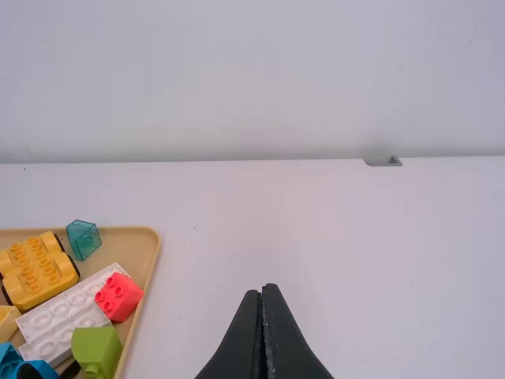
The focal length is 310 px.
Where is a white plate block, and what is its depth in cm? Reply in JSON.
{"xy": [59, 325], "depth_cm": 26.8}
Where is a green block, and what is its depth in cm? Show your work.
Pixel: (97, 350)
Edges: (73, 355), (122, 350)
Size in pixels = sqrt((122 - 73)**2 + (355 - 350)**2) = 49 px
Real size ~ 3.9 cm
Distance from the camera = focal length * real size / size in pixels = 310 * 3.9 / 49 = 24.7 cm
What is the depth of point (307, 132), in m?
0.571
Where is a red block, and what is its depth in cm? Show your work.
Pixel: (119, 296)
Edges: (104, 286), (134, 309)
Size in pixels = sqrt((134 - 104)**2 + (309 - 286)**2) = 38 px
Real size ~ 3.7 cm
Distance from the camera = focal length * real size / size in pixels = 310 * 3.7 / 38 = 30.2 cm
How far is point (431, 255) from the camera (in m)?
0.369
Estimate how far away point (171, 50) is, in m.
0.484
